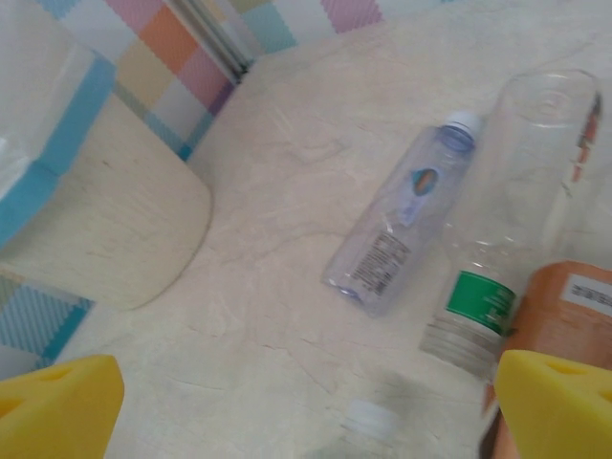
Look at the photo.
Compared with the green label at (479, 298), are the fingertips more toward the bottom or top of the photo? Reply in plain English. The fingertips are closer to the bottom edge than the green label at (479, 298).
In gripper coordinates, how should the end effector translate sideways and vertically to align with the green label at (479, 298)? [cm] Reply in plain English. It's 10.2 centimetres right and 6.0 centimetres down in the gripper's frame.
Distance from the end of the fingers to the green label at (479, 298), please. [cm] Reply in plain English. roughly 16.2 centimetres
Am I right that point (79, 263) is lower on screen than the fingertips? No.
